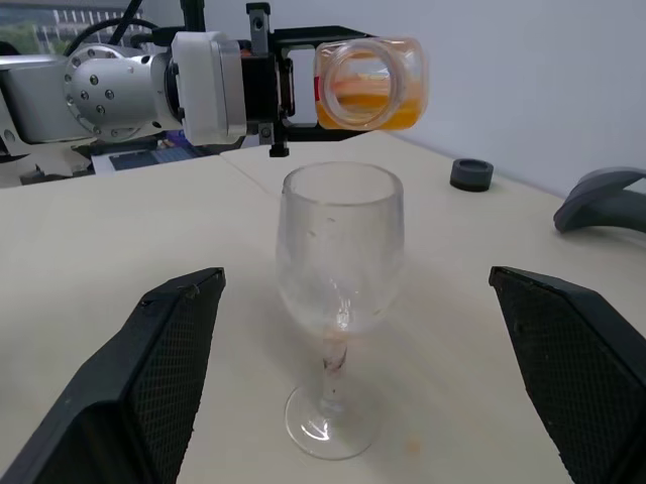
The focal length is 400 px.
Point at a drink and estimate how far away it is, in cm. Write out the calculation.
Location: (377, 113)
Edges: (317, 85), (427, 82)
Apparent size = √((427 - 317)² + (85 - 82)²) = 110 px
Real size ≈ 5.3 cm
Distance from the camera = focal length × real size / apparent size = 400 × 5.3 / 110 = 19.3 cm
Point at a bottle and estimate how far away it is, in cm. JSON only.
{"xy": [370, 85], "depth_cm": 18.6}
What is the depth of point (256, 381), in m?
0.291
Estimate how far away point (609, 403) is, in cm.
6.2
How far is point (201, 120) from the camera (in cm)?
19.9
